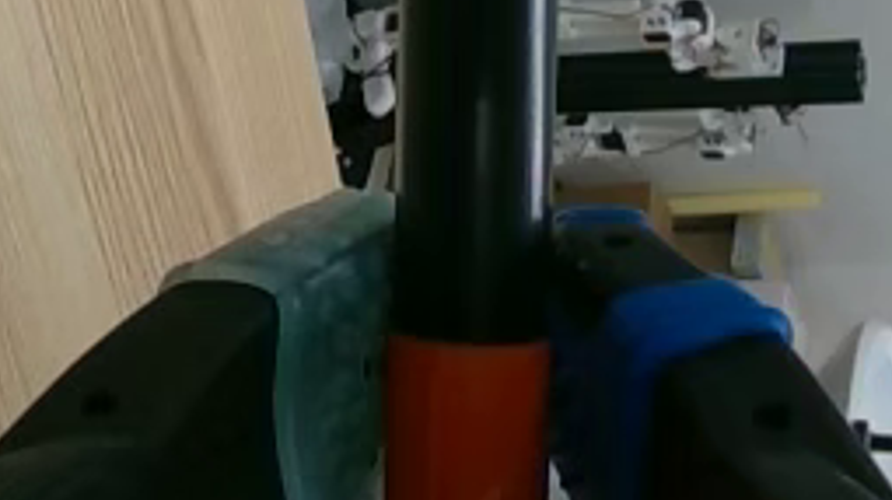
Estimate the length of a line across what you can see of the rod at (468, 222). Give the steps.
Actual span ~ 1.2 cm
Edges: (398, 221), (548, 225)
Span in the image = sqrt((548 - 398)**2 + (225 - 221)**2) = 150 px
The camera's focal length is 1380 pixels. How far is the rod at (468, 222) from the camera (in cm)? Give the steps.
Distance = focal length * actual span / span in the image = 1380 * 1.2 / 150 = 11.0 cm
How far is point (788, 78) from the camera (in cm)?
168.9
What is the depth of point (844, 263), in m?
2.426
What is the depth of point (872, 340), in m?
2.013
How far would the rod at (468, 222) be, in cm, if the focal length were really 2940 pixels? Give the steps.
Distance = focal length * actual span / span in the image = 2940 * 1.2 / 150 = 23.5 cm
